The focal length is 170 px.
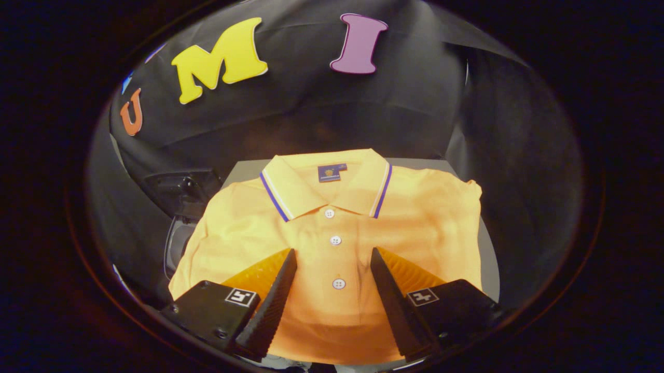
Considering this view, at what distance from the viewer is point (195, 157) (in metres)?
0.549

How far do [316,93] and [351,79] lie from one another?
4.97 inches

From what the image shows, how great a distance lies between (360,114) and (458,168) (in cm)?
41.9

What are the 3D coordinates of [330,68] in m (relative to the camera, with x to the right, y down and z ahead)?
(-0.019, -0.409, 0.369)

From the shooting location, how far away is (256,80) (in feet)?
1.170

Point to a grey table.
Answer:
(490, 269)

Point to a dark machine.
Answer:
(181, 197)

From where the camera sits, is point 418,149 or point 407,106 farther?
point 418,149

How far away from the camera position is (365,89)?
44.2cm

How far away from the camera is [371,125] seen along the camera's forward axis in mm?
564

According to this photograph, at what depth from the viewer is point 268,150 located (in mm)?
614

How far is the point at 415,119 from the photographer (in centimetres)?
48.3

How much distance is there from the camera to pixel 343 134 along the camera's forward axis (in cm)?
60.1

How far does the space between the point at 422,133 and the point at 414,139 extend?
40 millimetres

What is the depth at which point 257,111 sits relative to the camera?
45.7cm

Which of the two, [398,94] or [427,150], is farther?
[427,150]

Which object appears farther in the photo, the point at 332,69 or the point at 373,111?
the point at 373,111

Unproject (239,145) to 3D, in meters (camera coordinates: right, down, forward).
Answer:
(-0.381, -0.195, 0.559)

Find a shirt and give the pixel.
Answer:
(332, 243)

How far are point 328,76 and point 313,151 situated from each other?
0.343m
